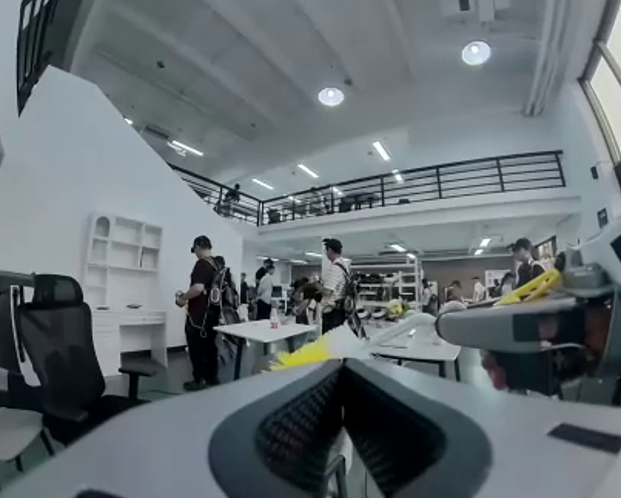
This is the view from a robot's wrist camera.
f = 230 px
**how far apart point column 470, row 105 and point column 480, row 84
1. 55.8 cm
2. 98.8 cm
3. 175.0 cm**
1.

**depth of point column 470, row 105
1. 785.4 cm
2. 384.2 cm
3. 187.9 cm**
2.

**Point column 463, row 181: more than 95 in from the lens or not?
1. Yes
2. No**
1.

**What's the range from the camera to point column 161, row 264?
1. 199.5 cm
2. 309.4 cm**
2.

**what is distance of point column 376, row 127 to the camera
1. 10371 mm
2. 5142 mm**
2.

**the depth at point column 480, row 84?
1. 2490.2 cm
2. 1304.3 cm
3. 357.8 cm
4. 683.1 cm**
3.

